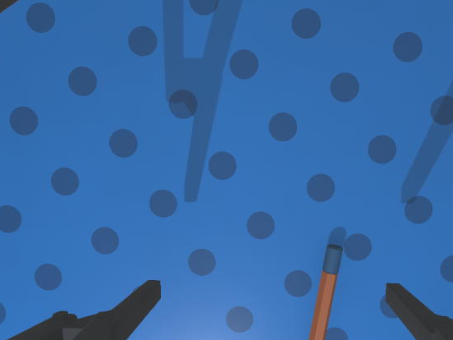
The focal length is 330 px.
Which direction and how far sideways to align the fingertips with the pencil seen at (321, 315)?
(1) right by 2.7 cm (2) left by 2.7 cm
1
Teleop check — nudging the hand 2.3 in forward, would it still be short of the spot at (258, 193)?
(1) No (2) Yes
1
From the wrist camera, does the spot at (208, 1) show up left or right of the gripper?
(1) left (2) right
1
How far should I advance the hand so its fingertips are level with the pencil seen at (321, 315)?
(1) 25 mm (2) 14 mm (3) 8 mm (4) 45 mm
1
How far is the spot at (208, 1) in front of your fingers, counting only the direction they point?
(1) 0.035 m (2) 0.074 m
1
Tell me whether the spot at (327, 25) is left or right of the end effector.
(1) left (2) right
2
